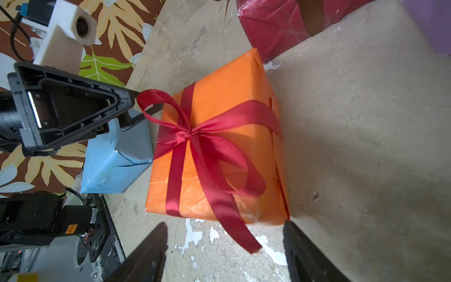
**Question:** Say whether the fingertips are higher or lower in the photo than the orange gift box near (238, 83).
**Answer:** lower

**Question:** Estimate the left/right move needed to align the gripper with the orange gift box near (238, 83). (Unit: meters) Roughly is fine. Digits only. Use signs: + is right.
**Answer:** 0.01

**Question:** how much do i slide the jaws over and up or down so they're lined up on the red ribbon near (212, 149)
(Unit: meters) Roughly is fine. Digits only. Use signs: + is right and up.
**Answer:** (-0.01, 0.02)

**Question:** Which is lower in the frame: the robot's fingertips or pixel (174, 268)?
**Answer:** pixel (174, 268)

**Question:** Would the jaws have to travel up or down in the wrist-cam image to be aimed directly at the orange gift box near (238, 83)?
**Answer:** up

